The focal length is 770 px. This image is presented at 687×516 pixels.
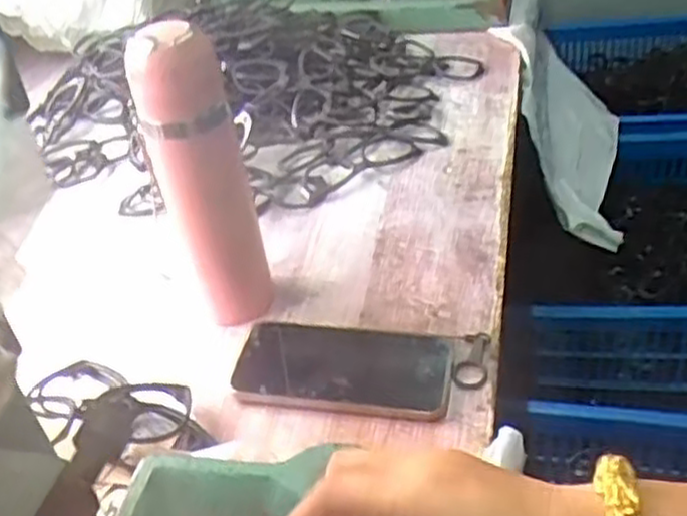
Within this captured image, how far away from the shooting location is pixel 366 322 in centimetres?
61.5

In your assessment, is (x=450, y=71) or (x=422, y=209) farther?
(x=450, y=71)

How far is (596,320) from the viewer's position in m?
1.08

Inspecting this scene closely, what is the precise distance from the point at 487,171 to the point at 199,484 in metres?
0.46

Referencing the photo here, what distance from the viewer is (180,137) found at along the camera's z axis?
0.54 metres

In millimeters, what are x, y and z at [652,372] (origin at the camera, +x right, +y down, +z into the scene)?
(460, 171, 1145)

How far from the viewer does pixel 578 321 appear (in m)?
1.08

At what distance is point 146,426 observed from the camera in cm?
54.6

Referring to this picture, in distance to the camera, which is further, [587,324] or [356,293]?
[587,324]

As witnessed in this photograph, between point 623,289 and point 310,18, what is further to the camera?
point 623,289

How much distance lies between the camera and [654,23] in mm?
1834

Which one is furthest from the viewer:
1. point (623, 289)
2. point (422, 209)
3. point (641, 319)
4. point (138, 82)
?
point (623, 289)

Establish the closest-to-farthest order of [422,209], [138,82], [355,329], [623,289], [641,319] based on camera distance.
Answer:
[138,82] < [355,329] < [422,209] < [641,319] < [623,289]

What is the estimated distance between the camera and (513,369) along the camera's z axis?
3.860ft

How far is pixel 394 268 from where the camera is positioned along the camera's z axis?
26.17 inches

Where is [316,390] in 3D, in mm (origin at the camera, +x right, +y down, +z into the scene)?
(-20, 95, 555)

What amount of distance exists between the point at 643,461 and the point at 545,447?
0.12 m

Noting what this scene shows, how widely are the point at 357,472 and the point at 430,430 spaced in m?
0.19

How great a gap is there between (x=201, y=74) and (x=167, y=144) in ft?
0.18

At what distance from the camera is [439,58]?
92.9 cm

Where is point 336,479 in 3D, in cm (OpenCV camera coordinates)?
(-0.3, 9.9, 34.4)

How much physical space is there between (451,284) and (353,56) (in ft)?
1.31

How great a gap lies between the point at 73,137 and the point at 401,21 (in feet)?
1.55
